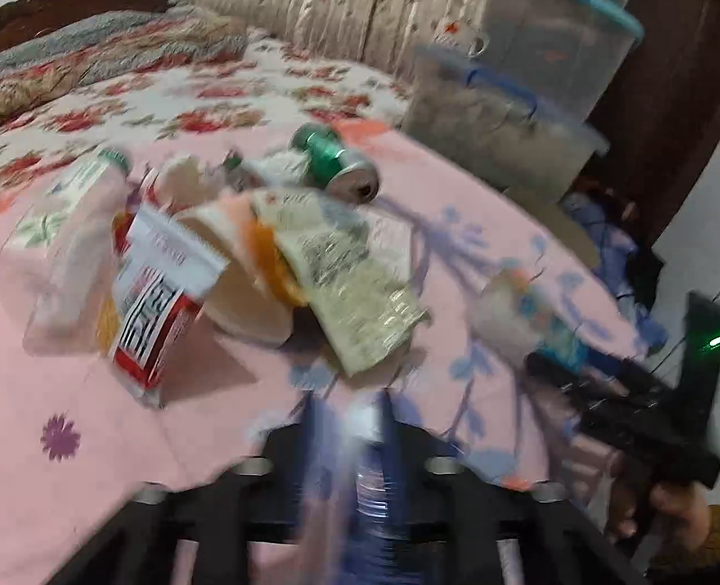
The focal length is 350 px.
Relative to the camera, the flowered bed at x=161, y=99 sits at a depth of 71.5 centimeters.
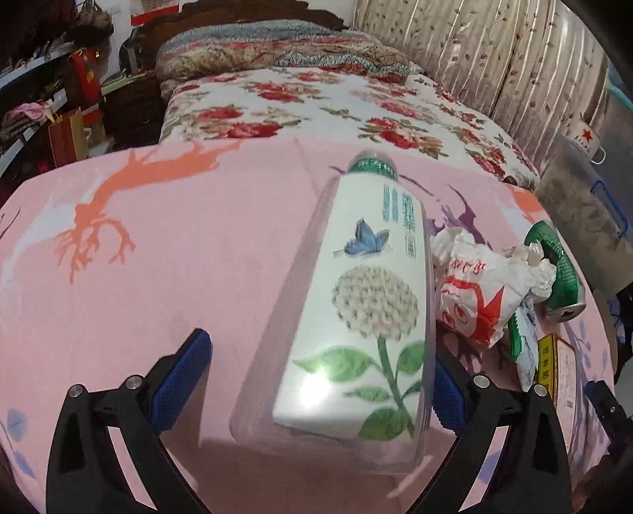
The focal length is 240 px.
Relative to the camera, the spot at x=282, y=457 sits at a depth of 8.8 centimeters.
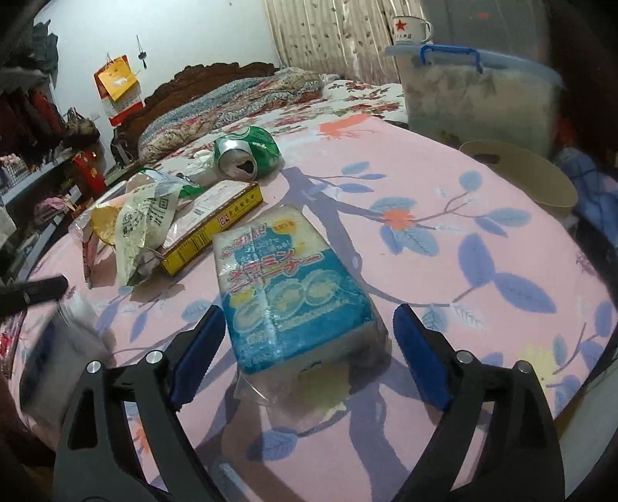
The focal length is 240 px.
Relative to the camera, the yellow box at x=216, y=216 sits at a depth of 20.0 centimeters.
